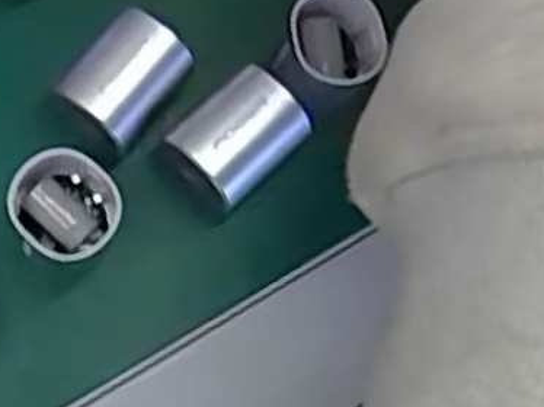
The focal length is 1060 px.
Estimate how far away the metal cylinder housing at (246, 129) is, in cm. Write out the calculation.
Endpoints: (187, 182), (290, 92)
Physical span ≈ 4.2 cm
Apparent span = √((290 − 187)² + (182 − 92)²) = 137 px
Distance from the camera = focal length × physical span / apparent span = 1060 × 4.2 / 137 = 32.5 cm
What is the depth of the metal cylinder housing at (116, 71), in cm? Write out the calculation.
Endpoints: (171, 28), (88, 121)
Physical span ≈ 3.9 cm
Apparent span = √((171 − 88)² + (121 − 28)²) = 125 px
Distance from the camera = focal length × physical span / apparent span = 1060 × 3.9 / 125 = 33.1 cm
